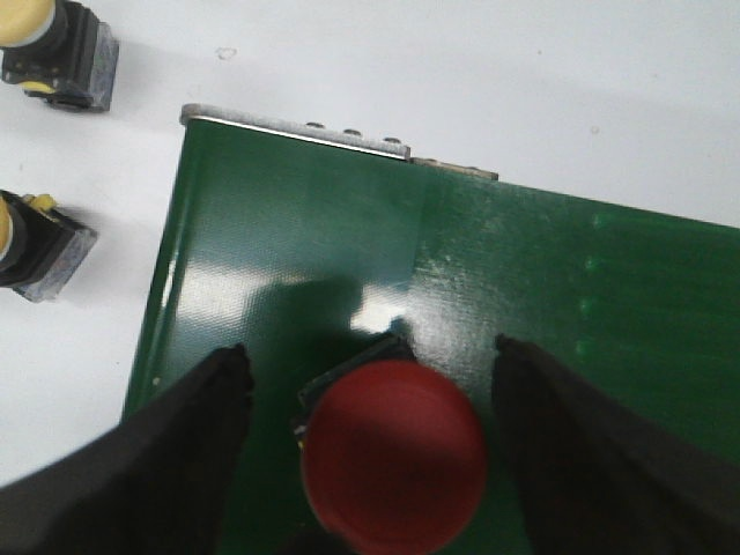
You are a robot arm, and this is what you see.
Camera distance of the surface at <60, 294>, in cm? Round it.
It's about 25 centimeters away.
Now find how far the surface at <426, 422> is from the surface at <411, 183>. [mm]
Roughly 100 millimeters in a straight line.
